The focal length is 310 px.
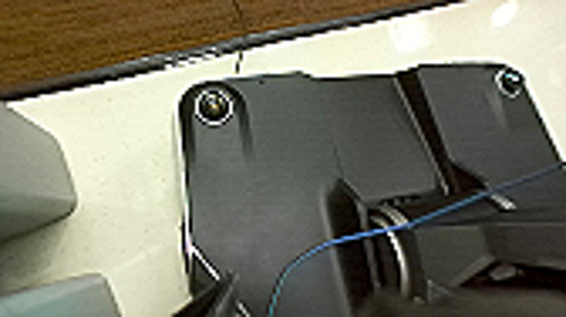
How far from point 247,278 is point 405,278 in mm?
193

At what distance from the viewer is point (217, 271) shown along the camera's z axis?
15.39 inches

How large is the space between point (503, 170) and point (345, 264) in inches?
13.46

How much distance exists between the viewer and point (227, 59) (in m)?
0.762

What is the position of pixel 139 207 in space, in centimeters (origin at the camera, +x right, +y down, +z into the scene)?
(-31.3, 10.7, 66.9)

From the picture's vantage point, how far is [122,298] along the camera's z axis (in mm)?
630

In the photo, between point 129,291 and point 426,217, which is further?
point 129,291

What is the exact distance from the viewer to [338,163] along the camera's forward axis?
0.462m

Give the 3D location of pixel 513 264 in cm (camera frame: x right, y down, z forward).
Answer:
(20.7, 9.5, 27.3)

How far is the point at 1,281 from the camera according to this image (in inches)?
23.14

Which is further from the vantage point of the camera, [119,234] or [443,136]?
[119,234]

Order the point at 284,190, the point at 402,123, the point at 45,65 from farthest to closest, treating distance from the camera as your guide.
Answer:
the point at 45,65
the point at 402,123
the point at 284,190

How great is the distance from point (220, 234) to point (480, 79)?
0.546 m

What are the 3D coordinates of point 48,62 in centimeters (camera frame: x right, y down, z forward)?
(-54.9, -22.6, 71.6)

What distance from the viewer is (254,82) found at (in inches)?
18.97

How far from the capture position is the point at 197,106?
44.7 centimetres

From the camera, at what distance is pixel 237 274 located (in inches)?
15.57

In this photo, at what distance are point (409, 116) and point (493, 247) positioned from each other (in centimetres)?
32.2

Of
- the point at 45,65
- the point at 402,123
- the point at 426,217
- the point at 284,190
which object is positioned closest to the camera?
the point at 426,217

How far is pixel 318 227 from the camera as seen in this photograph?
0.424 meters

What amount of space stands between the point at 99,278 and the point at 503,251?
666mm

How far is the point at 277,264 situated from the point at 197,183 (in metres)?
0.155

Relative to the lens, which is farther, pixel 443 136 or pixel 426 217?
pixel 443 136
